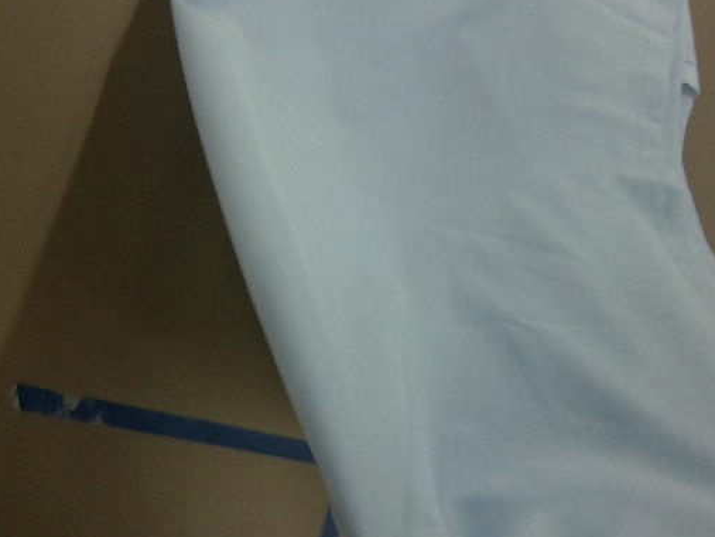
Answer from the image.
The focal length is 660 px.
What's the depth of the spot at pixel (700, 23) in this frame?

47.1cm

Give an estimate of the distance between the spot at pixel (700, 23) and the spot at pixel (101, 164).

42.6cm

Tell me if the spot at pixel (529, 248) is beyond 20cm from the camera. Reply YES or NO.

YES

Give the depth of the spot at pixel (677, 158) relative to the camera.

43.3cm

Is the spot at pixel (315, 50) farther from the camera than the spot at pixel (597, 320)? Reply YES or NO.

NO

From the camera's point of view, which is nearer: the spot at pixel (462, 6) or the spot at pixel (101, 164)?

The spot at pixel (101, 164)

